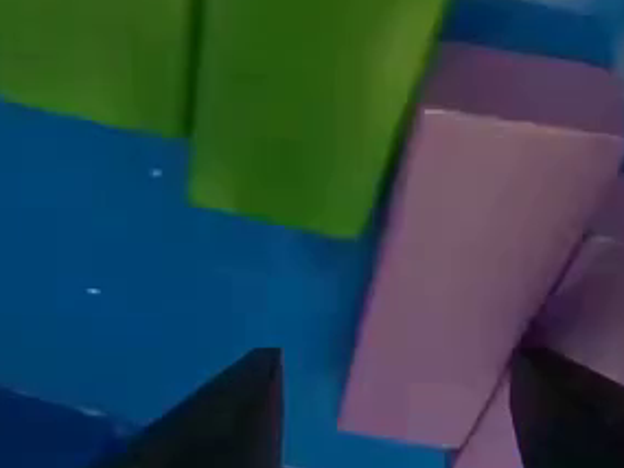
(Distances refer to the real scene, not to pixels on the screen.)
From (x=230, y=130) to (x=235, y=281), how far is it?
0.168ft

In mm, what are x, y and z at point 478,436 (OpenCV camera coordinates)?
(30, 36, 125)

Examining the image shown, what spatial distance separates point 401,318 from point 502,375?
2.0 cm

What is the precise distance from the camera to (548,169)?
0.278ft

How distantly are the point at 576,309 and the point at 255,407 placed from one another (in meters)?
0.05

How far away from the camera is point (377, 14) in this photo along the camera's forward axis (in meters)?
0.07

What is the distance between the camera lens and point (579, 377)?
3.53 inches

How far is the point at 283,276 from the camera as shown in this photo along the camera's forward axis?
12.8 centimetres

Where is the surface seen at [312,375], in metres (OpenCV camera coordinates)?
(0.000, 0.029, 0.147)

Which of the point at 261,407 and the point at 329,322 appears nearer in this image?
the point at 261,407

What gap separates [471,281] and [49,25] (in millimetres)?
63

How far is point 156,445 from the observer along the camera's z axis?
73 millimetres

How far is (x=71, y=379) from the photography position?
166mm

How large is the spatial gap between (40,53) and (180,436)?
47 millimetres

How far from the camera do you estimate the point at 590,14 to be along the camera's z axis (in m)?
0.09

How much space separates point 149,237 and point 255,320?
2.6 cm

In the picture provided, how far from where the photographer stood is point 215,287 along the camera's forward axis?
0.437 ft

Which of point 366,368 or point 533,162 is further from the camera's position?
point 366,368

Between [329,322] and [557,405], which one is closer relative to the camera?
[557,405]

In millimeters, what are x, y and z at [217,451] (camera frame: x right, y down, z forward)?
(-9, 22, 71)

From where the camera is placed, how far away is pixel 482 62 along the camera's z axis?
0.286 ft
